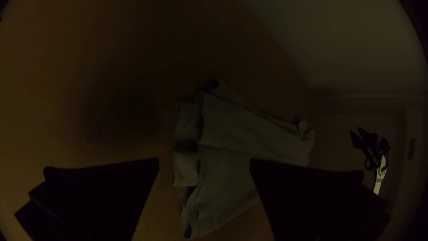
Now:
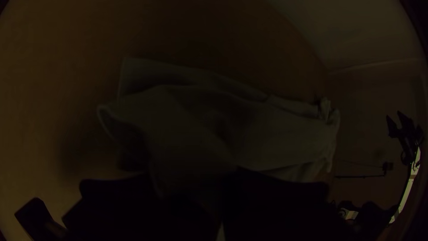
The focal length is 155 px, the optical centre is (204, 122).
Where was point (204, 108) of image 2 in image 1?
[236, 118]
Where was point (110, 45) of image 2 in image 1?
[192, 71]
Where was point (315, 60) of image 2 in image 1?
[302, 88]
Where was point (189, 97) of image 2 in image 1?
[231, 111]
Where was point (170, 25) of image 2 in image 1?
[221, 63]
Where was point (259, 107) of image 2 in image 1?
[259, 121]
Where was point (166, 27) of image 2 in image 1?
[219, 64]
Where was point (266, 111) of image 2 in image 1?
[263, 124]
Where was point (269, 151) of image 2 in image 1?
[261, 148]
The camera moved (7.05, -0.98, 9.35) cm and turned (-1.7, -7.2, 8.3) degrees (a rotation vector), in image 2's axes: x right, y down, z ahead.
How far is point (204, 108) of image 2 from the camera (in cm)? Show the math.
Match in image 1: (236, 118)
Lens distortion: small
With the camera's turn undone = (236, 118) rotated by (1.7, 7.2, -8.3) degrees = (256, 107)
Disparity in x = 256 − 204 = 52 px
Pixels from centre = 256 − 204 = 52 px
Depth = (focal length × move right − pixels from centre × move ahead) / disparity = (155 × 7.05 − 52 × 9.35) / 52 = (1092.75 − 486.2) / 52 = 606.55 / 52 = 11.7 cm
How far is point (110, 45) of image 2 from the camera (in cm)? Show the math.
Match in image 1: (192, 71)
Lens distortion: too large to triangulate
Depth ≈ 9.0 cm
